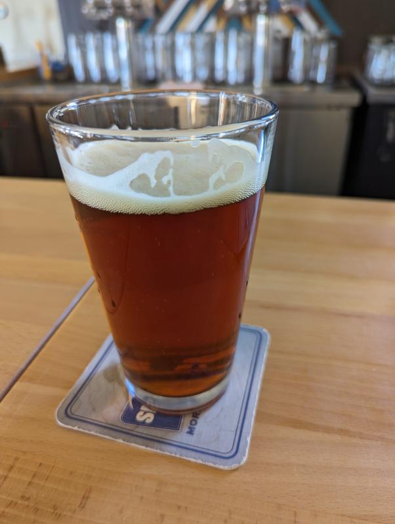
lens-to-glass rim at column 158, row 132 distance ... 23.7 centimetres.
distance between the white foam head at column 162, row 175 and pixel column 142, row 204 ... 1.5 centimetres.
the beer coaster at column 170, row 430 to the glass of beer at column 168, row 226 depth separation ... 4.6 centimetres.
